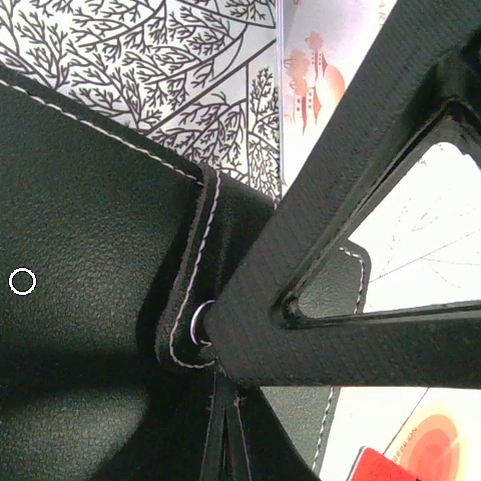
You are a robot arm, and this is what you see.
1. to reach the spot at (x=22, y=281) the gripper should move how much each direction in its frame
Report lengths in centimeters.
3.5 cm to the left; 3.4 cm up; 0.9 cm back.
